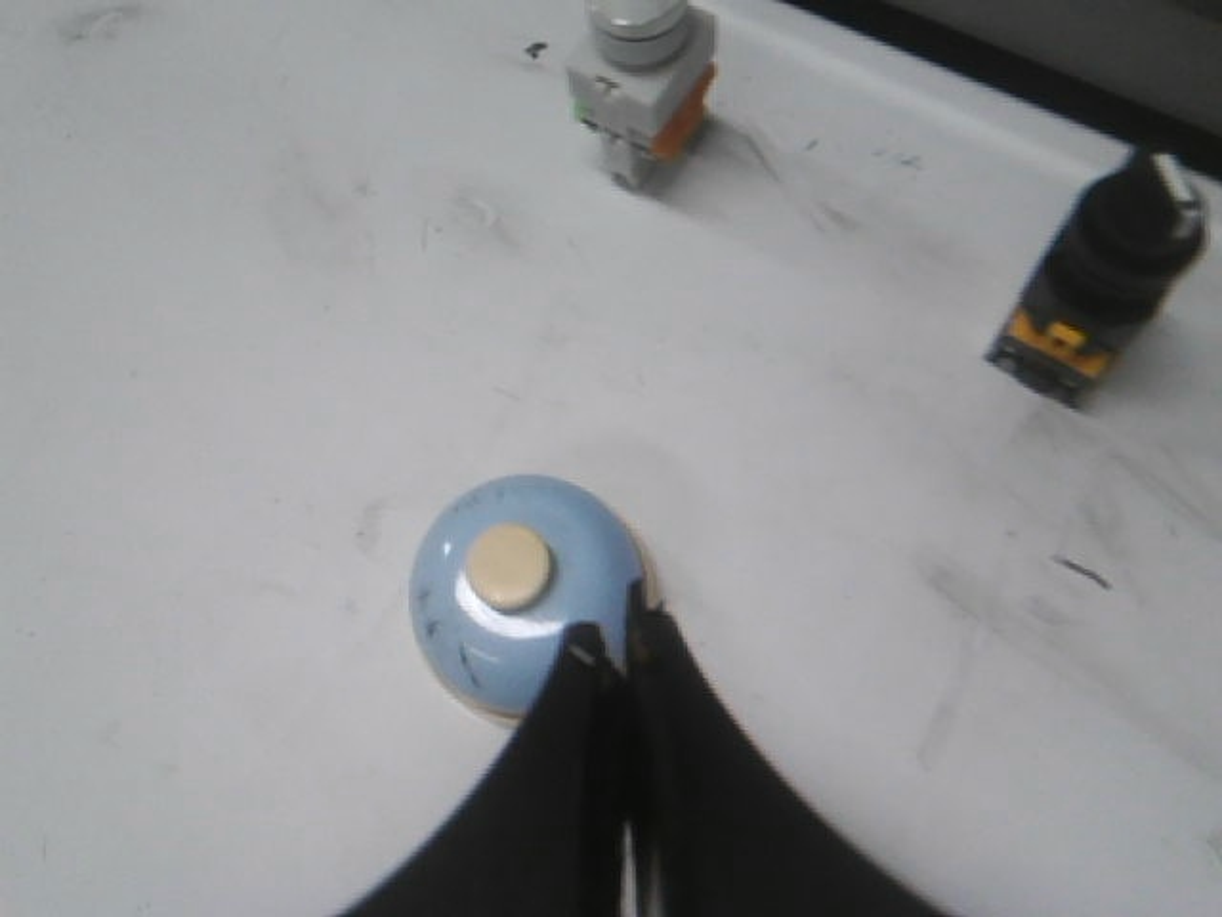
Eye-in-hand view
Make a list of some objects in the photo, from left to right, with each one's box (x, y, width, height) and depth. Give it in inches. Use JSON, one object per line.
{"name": "blue round lid", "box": [409, 476, 234, 240], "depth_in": 7.7}
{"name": "black yellow bottle", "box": [989, 151, 218, 256], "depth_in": 7.8}

